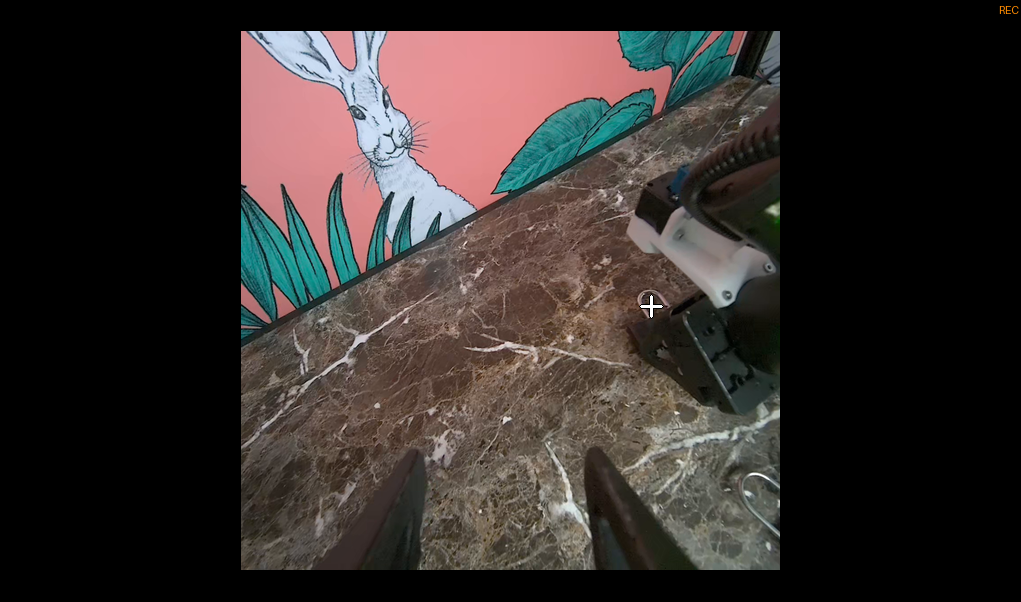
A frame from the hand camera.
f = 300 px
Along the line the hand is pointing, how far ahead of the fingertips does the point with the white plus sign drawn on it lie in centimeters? 22.0 cm.
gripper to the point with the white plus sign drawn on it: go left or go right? Right.
